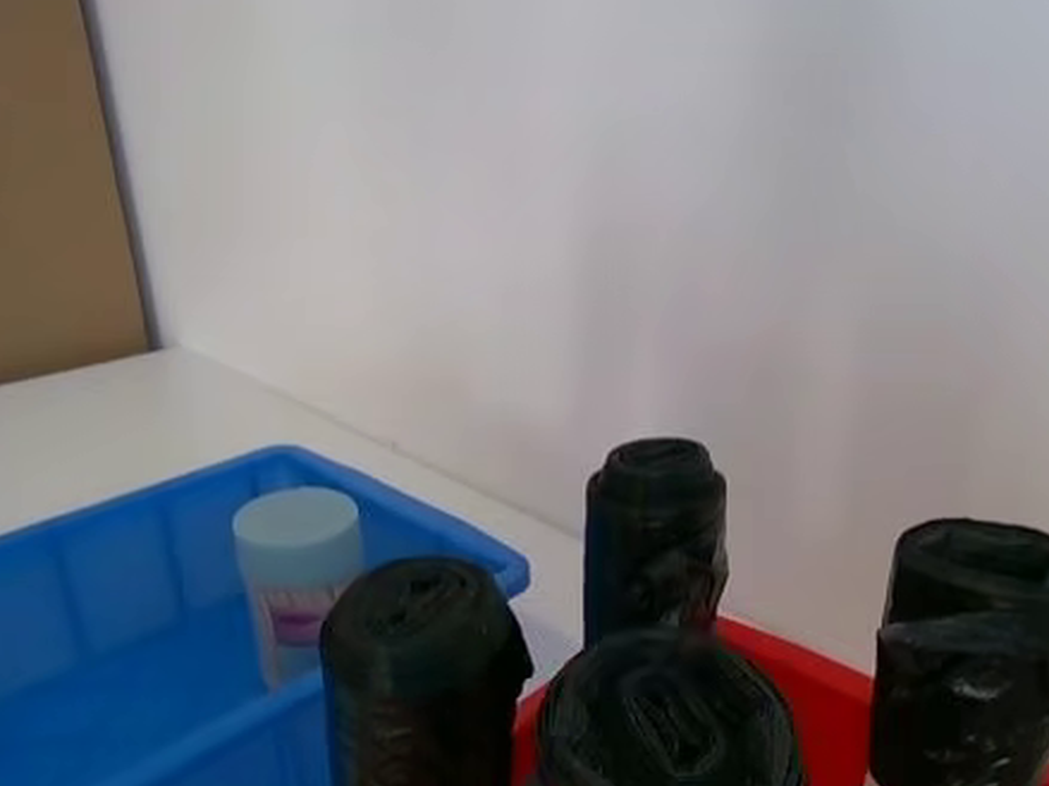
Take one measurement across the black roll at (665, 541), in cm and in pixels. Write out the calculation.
Real size: about 3.9 cm
Endpoints: (586, 541), (722, 541)
Size in the image = 722 - 586 = 136 px
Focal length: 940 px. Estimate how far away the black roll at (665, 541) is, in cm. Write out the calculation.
Distance from the camera = focal length * real size / size in the image = 940 * 3.9 / 136 = 27.0 cm
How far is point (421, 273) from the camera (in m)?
0.553
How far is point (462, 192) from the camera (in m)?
0.508
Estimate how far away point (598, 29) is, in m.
0.418
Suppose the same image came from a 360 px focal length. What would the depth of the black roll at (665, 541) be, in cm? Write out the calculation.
Distance from the camera = focal length * real size / size in the image = 360 * 3.9 / 136 = 10.3 cm
